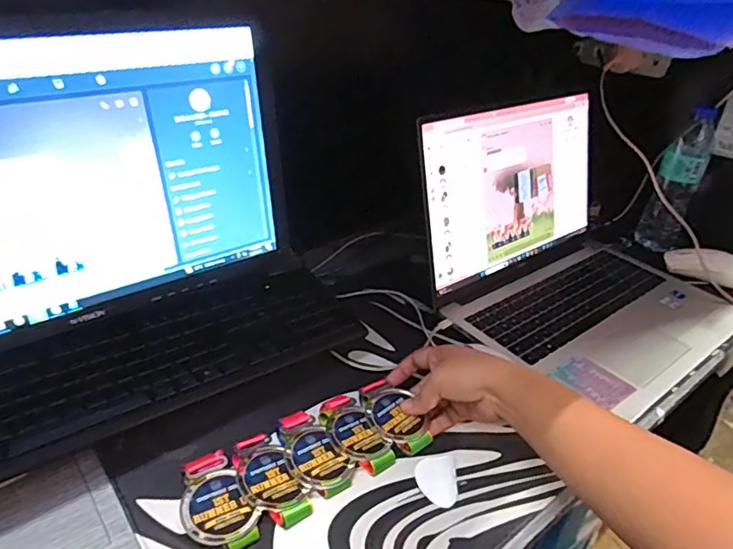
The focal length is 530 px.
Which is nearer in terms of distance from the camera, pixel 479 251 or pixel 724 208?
pixel 479 251

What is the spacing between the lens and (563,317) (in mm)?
668

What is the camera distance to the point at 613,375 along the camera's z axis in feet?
1.91

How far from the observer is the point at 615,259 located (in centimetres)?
79.9

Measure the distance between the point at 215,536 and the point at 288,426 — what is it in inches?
4.53

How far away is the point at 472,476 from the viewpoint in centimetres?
47.3

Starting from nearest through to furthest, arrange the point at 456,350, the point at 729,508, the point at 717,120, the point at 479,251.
the point at 729,508
the point at 456,350
the point at 479,251
the point at 717,120

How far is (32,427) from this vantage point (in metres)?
0.46

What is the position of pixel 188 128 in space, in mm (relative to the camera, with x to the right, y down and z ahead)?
(-169, -139, 500)

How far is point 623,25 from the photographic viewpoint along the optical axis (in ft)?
0.96

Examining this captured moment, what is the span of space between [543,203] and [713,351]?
28.6 centimetres

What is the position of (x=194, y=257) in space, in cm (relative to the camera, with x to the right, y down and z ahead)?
(-17.8, -1.8, 54.6)

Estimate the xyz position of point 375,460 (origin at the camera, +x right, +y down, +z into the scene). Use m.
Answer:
(0.008, 0.166, 0.470)

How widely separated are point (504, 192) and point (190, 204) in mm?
412

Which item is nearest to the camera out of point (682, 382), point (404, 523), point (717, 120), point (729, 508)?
point (729, 508)

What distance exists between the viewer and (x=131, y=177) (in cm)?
48.4

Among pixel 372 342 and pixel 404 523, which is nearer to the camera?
pixel 404 523

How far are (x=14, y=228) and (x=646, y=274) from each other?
775mm

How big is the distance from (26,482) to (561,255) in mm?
725

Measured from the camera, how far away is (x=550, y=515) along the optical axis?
45.3 centimetres

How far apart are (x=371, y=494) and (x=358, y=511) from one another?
0.065 ft

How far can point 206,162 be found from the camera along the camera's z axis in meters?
0.52

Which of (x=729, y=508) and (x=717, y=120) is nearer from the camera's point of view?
(x=729, y=508)
